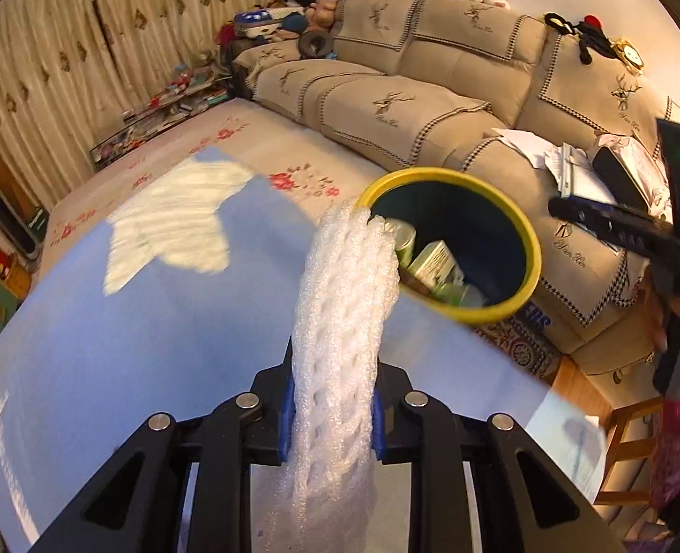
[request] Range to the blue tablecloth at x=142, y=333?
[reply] roughly 7.9 inches
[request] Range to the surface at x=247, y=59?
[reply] roughly 58.2 inches
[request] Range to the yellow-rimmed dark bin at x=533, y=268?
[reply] roughly 11.0 inches
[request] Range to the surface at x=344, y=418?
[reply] roughly 3.0 inches
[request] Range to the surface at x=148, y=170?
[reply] roughly 53.8 inches
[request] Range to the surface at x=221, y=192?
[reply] roughly 11.4 inches
